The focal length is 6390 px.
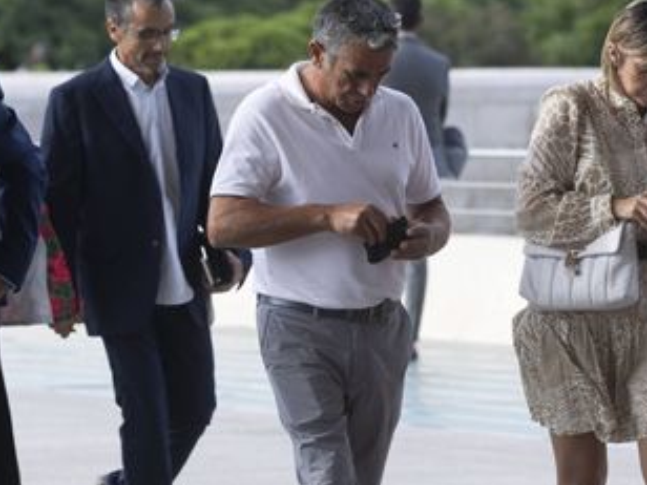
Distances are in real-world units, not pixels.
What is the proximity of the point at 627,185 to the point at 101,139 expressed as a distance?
11.3ft

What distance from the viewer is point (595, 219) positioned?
1533cm

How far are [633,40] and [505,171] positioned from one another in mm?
31005

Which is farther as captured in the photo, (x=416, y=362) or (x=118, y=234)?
(x=416, y=362)

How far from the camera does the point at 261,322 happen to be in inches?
605

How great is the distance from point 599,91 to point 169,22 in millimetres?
3395

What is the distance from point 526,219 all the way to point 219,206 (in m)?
0.77

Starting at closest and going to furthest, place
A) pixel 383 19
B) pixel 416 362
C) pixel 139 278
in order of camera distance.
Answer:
pixel 383 19, pixel 139 278, pixel 416 362

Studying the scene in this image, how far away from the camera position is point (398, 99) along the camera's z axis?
15610mm

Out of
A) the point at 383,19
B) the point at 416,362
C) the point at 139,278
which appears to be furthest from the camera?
the point at 416,362

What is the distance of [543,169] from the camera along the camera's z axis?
1561 centimetres

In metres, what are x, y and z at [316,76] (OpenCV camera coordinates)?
(-0.02, -0.40, 15.34)

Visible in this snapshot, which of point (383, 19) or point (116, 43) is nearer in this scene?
point (383, 19)

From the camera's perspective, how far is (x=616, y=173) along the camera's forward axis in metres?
15.5

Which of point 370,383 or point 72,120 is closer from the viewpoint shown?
point 370,383

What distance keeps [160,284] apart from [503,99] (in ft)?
91.3

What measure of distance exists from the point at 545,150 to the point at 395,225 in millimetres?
726

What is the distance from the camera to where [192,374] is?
751 inches

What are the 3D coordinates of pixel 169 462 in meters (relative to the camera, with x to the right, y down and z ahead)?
(-0.45, 0.65, 18.76)

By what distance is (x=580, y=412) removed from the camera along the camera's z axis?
607 inches

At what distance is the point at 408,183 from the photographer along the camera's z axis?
1564 centimetres

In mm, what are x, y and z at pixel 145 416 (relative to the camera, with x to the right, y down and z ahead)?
(-516, 507, 18580)

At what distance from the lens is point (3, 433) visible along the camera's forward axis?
18611 mm
